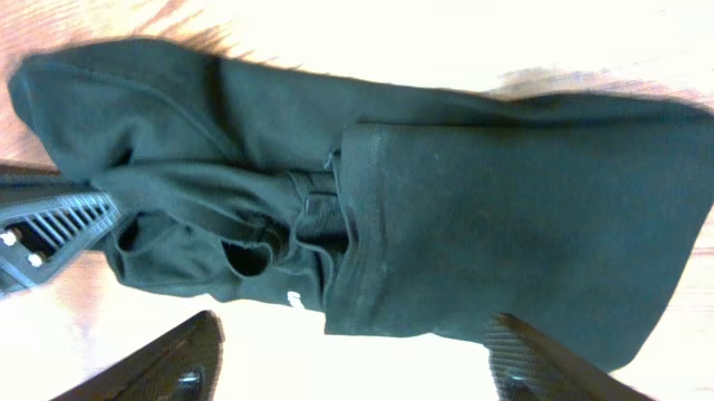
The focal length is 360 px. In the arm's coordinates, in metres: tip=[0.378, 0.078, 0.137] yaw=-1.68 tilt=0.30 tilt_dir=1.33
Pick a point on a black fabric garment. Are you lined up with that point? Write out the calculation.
Black fabric garment: pixel (435, 207)
Spot straight below the gripper: (419, 182)
Offset right in the image ≈ 0.011 m
Offset up in the image ≈ -0.014 m
Image right, in the arm's axes = (cos(yaw), sin(yaw)) = (cos(-1.68), sin(-1.68)) = (-0.109, -0.994)
Image up, in the arm's axes = (-sin(yaw), cos(yaw)) = (0.994, -0.109)
Move = offset right × image right + offset up × image up = 0.011 × (-0.109, -0.994) + (-0.014) × (0.994, -0.109) = (-0.015, -0.009) m
Target = tip + move = (0.378, 0.078) + (-0.015, -0.009) = (0.363, 0.069) m
Length of the move = √((-0.015)² + (-0.009)²) = 0.017 m
Lined up (within 0.02 m)? 0.017 < 0.02, so yes
